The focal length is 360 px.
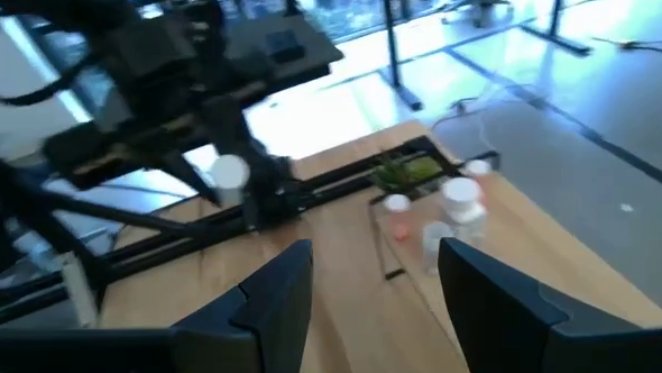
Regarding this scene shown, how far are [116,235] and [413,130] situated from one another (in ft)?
2.38

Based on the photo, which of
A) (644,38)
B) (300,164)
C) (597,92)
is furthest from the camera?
(644,38)

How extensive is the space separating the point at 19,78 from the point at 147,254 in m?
2.97

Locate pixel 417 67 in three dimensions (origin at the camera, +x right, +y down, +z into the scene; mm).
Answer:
(729, -986, 3003)

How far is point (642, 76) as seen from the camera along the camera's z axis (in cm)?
228.7

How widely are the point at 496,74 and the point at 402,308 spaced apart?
261.9 cm

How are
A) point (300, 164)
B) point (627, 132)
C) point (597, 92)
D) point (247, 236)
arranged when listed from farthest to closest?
1. point (597, 92)
2. point (627, 132)
3. point (300, 164)
4. point (247, 236)

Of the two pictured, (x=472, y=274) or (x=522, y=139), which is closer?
(x=472, y=274)

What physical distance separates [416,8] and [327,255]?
11.636 ft

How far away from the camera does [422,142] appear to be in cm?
82.0

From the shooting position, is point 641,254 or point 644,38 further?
point 644,38

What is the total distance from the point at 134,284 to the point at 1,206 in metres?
0.25

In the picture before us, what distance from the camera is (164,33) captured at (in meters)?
0.28

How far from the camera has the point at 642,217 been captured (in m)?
1.53

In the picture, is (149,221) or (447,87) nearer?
(149,221)

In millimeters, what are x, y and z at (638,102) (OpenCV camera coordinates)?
(1875, -509, 2110)

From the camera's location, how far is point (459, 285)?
0.290 ft

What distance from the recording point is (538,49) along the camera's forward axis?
111.07 inches

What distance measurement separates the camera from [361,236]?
683 mm

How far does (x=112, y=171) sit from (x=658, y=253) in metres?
1.88

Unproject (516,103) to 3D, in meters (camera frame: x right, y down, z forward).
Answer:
(1.237, -0.548, 2.357)

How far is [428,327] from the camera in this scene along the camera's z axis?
1.728 ft

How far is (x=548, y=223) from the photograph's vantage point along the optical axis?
44.1 cm
